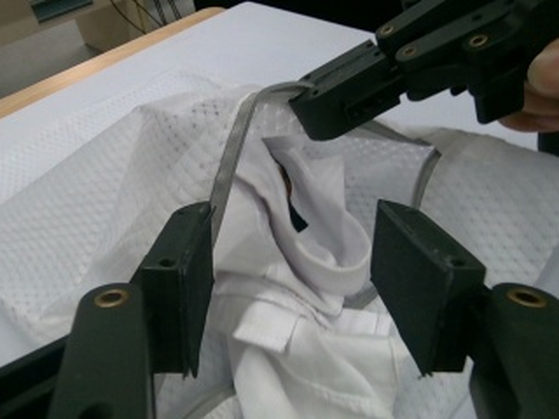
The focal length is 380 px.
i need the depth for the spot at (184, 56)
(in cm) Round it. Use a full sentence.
The range from the camera to the spot at (184, 56) is 44 cm.
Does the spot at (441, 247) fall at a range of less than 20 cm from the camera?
Yes
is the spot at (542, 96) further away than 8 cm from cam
Yes
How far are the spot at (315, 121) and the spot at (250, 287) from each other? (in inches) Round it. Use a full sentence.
The vector from the spot at (315, 121) to the spot at (250, 287) has a length of 3 in.
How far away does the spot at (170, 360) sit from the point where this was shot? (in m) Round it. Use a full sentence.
Seen from the camera, the spot at (170, 360) lies at a depth of 0.08 m.
